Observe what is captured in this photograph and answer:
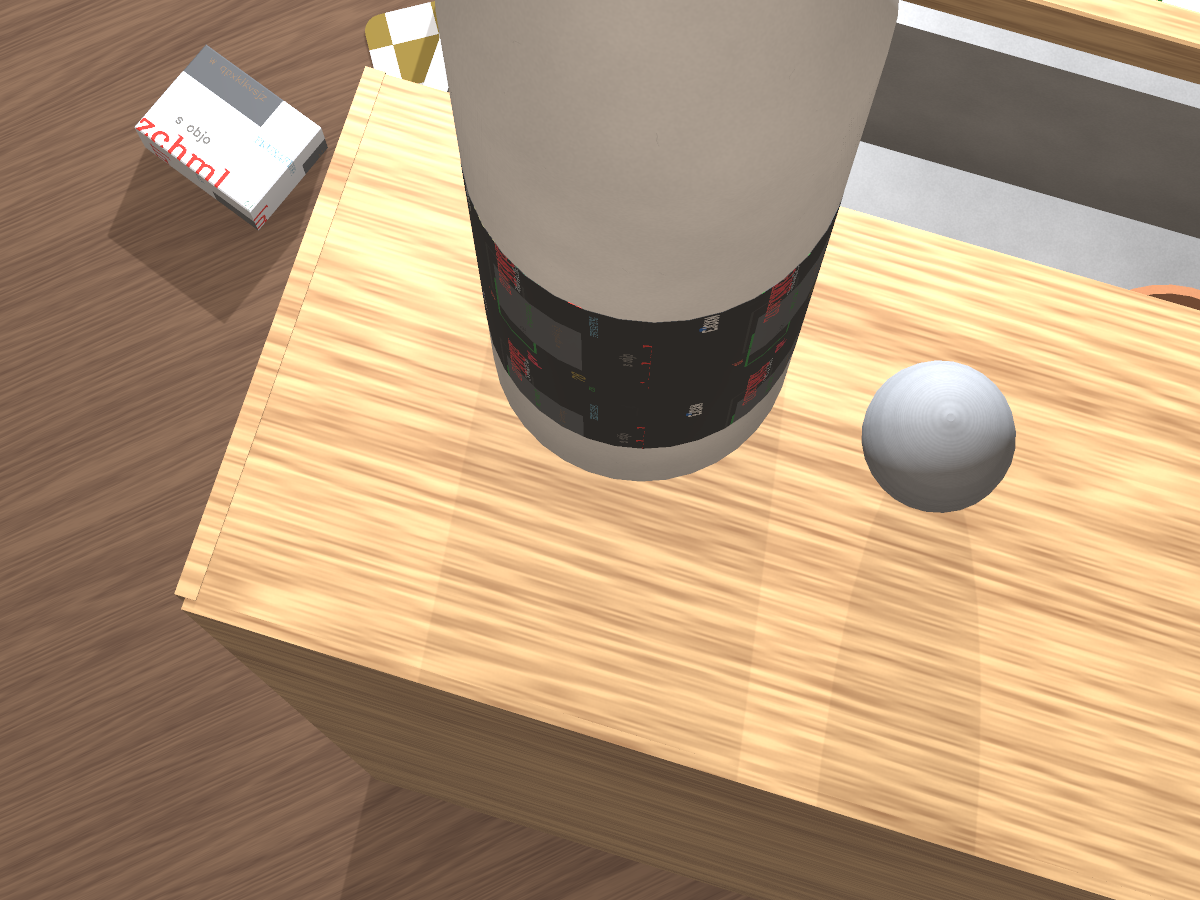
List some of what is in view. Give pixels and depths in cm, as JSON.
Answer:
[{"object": "box", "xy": [232, 137], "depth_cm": 119.3}]

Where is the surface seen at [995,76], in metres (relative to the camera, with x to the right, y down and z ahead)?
(0.130, -0.123, 0.700)

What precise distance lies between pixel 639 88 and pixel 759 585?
0.26 m

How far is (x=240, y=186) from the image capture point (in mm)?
1186

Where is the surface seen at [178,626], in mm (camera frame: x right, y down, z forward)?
(-230, 96, 1158)

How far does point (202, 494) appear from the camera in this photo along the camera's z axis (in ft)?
3.86

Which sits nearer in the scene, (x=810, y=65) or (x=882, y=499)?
(x=810, y=65)

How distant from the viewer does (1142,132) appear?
706 mm

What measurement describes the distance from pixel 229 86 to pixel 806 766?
2.374 feet

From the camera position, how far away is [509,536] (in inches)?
24.06

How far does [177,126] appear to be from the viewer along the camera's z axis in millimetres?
1194

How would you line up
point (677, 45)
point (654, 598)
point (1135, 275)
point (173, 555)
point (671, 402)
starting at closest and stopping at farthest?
point (677, 45), point (671, 402), point (654, 598), point (1135, 275), point (173, 555)

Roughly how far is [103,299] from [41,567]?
15.6cm

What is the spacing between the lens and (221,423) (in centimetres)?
118.5

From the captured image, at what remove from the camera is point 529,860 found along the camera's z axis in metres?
1.13

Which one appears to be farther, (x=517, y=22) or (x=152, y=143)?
(x=152, y=143)

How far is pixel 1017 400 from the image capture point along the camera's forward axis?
2.038 ft

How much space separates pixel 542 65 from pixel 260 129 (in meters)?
0.84
